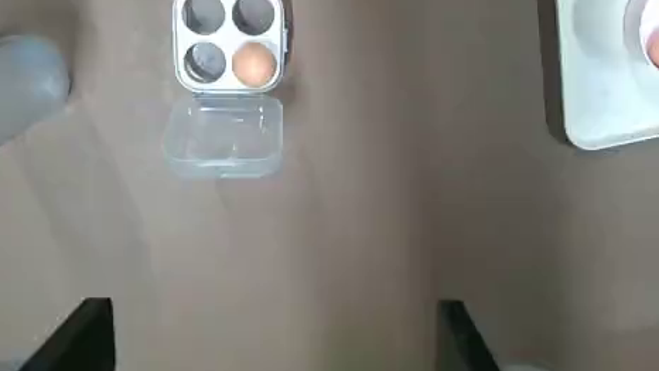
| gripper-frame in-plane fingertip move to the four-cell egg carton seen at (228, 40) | left: 7.4 centimetres, up: 8.8 centimetres |
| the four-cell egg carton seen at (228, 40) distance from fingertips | 40.0 centimetres |
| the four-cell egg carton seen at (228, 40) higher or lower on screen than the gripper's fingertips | higher |
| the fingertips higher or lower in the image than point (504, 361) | higher |
